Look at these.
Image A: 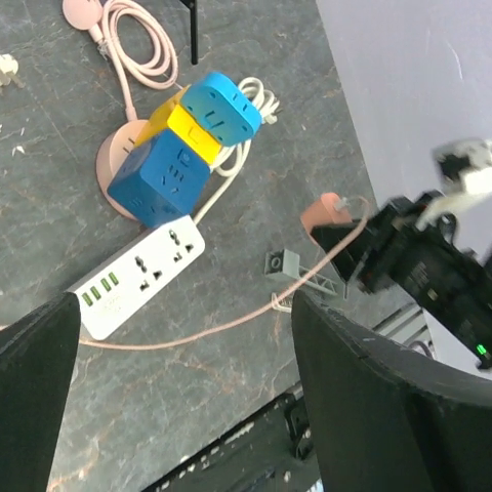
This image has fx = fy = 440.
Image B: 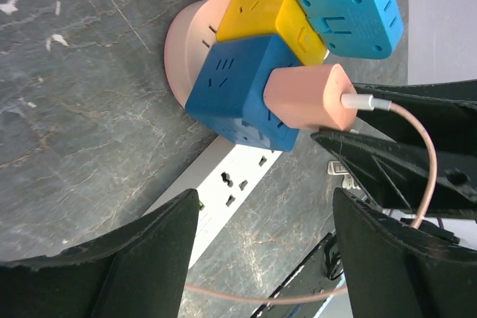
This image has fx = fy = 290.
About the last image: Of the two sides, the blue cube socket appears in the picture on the right.
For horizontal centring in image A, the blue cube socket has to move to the right.
